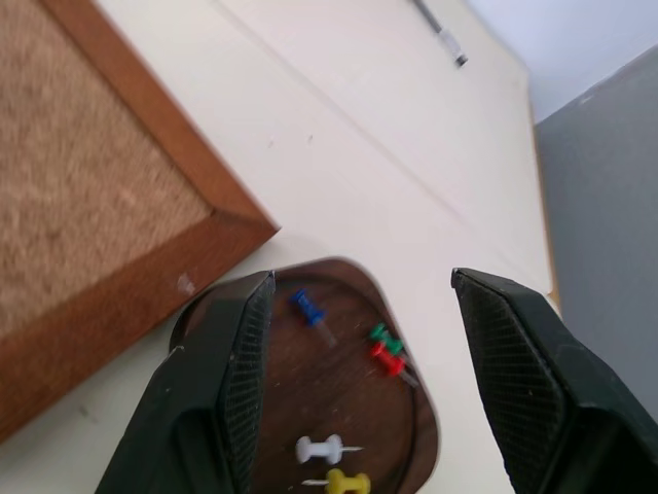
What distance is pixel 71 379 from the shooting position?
96 millimetres

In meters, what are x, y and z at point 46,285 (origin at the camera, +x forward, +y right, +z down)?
(0.104, -0.073, 0.010)

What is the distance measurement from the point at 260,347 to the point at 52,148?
94mm

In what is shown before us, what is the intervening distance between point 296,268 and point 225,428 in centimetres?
11.1

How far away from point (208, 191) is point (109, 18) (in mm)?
91

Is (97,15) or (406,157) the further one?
(406,157)

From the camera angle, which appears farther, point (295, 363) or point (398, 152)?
point (398, 152)

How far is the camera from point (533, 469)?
0.214 ft

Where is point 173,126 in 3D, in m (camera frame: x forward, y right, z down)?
(0.150, -0.057, -0.046)

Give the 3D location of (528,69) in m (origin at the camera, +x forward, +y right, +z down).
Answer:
(0.567, 0.291, -0.253)

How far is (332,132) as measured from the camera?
23.5cm

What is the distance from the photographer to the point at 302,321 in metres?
0.158

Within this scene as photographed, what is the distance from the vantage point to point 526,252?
33.2 cm

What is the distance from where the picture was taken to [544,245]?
359 millimetres

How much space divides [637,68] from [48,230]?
0.664m

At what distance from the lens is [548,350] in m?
0.063

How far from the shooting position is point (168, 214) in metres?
0.135

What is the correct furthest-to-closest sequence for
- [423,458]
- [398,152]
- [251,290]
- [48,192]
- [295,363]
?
1. [398,152]
2. [423,458]
3. [295,363]
4. [48,192]
5. [251,290]

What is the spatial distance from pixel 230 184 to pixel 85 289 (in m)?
0.066

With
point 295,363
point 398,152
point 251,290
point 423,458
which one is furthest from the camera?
point 398,152

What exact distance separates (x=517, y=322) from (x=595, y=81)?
64.6cm

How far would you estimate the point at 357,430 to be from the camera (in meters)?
0.154

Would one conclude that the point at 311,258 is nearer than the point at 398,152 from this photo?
Yes
